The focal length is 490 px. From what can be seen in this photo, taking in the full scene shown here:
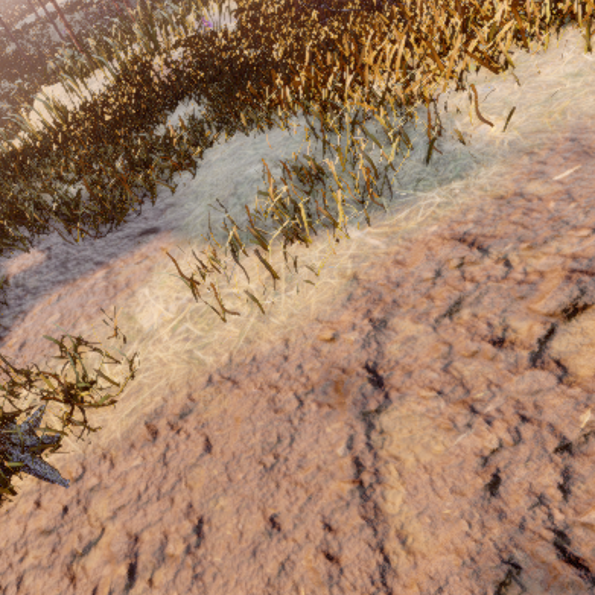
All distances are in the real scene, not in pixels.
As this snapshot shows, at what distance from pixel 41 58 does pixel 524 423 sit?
3051 centimetres

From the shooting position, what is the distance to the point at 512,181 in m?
3.88

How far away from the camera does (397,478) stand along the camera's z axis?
2465 mm

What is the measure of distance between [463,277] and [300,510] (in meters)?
1.83

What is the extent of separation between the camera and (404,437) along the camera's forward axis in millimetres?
2625

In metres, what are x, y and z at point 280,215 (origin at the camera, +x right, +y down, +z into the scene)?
(-0.17, -0.70, 4.46)

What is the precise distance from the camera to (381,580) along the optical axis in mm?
2127

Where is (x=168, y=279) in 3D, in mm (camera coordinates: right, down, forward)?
(-1230, -160, 4529)

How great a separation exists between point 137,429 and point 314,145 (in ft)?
11.5

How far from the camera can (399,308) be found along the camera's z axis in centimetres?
333

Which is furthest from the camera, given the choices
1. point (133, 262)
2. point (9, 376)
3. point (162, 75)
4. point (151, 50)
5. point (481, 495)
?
point (151, 50)

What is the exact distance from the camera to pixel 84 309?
463 centimetres

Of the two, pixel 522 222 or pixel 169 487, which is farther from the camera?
pixel 522 222

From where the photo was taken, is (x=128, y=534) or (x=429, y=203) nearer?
(x=128, y=534)

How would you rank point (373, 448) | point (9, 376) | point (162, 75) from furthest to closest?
1. point (162, 75)
2. point (9, 376)
3. point (373, 448)

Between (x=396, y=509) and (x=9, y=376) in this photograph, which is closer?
(x=396, y=509)

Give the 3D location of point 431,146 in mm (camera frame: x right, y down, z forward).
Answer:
(1032, -1165, 4295)

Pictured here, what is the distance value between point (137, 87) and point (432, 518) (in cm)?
1235

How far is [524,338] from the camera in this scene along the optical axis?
286 cm

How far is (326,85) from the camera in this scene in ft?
20.0

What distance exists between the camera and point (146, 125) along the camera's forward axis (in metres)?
10.9

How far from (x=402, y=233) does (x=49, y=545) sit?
3284mm

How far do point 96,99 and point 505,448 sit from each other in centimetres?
1283
